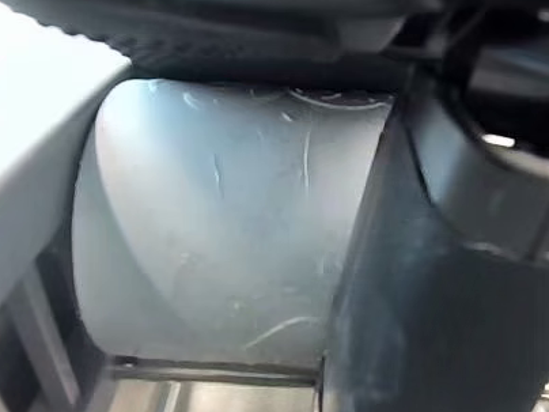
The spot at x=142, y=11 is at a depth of 65mm.
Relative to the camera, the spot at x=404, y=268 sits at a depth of 59mm.
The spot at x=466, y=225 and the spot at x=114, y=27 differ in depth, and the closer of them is the spot at x=466, y=225.
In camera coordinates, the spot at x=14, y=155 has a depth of 94mm.
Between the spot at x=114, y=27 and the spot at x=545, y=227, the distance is 74mm.
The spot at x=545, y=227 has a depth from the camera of 49mm.
